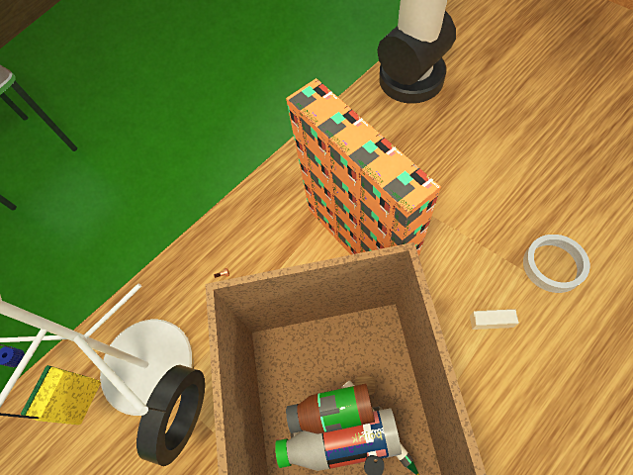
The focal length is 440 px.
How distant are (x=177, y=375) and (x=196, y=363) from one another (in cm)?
21.4

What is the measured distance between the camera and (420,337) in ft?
1.861

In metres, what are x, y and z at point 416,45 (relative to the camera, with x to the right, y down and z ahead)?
(0.182, -0.349, 0.799)

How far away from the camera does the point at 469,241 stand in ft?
2.518

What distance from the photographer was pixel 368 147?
0.515m

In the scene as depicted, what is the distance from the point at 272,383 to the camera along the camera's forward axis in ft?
2.262

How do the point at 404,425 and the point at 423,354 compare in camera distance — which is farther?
the point at 404,425

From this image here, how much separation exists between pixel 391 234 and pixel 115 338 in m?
0.495

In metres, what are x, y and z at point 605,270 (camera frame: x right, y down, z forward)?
(0.478, 0.055, 0.727)

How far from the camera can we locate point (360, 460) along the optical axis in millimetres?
503

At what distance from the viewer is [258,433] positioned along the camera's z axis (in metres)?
0.625

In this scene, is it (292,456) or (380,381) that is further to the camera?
(380,381)

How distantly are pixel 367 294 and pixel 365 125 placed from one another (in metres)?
0.254

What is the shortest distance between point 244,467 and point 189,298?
1.087ft

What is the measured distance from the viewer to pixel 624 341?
0.676 metres

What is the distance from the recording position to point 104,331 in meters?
0.756

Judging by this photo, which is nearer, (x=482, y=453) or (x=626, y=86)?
(x=482, y=453)
